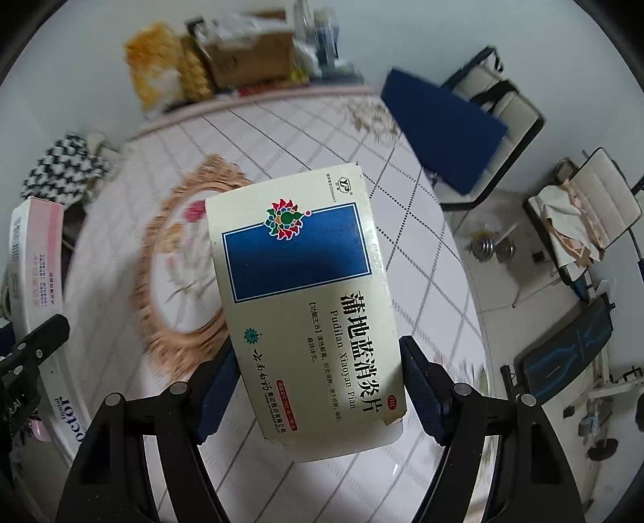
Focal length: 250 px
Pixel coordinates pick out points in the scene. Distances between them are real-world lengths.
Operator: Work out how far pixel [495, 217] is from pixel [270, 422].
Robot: around 154 centimetres
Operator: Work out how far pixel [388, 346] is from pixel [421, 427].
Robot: around 20 centimetres
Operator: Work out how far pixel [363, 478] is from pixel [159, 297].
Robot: around 33 centimetres
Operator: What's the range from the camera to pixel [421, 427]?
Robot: around 22 centimetres
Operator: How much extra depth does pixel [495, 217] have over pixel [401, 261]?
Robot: around 86 centimetres
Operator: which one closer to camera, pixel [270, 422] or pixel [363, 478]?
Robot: pixel [270, 422]
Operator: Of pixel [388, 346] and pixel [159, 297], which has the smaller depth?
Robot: pixel [388, 346]
